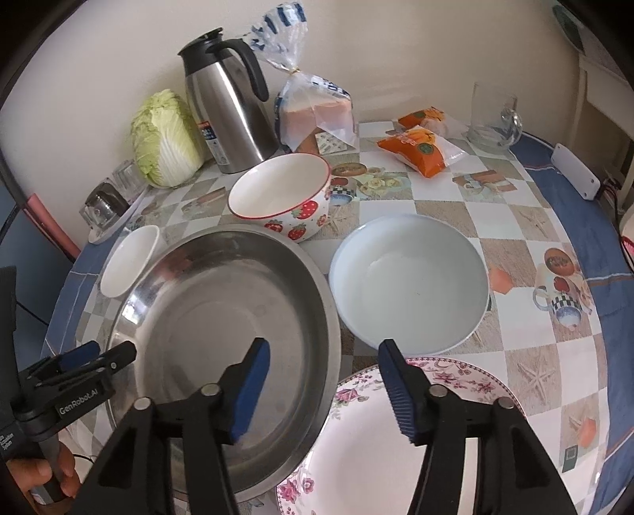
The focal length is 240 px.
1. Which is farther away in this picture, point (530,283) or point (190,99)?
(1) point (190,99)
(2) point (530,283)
1
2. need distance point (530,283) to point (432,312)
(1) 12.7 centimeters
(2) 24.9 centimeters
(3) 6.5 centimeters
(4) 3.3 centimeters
1
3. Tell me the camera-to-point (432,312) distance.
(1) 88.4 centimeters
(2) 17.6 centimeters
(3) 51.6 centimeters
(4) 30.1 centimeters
2
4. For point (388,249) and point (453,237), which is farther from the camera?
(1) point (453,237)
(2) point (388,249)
2
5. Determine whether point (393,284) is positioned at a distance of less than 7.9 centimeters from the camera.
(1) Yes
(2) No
2
